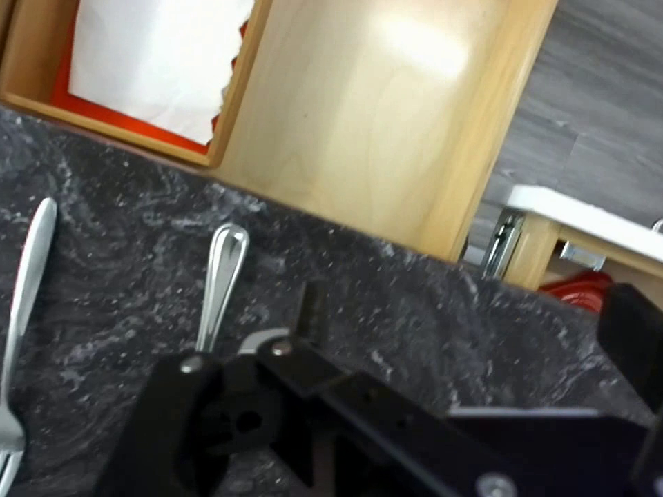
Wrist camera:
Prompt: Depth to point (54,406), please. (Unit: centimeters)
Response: The camera is separated from point (54,406) by 32 centimeters.

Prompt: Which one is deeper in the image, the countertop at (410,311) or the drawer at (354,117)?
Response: Checking the drawer at (354,117) against the countertop at (410,311), the farther from the camera turns out to be the drawer.

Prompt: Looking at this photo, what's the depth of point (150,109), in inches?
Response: The camera sees point (150,109) at a depth of 17 inches.

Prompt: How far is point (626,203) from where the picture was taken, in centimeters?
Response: The camera sees point (626,203) at a depth of 126 centimeters.

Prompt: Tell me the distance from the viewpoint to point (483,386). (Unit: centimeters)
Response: Measured from the camera, point (483,386) is 35 centimeters away.

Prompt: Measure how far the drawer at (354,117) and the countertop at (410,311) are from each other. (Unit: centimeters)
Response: The drawer at (354,117) and the countertop at (410,311) sit about 21 centimeters from each other.

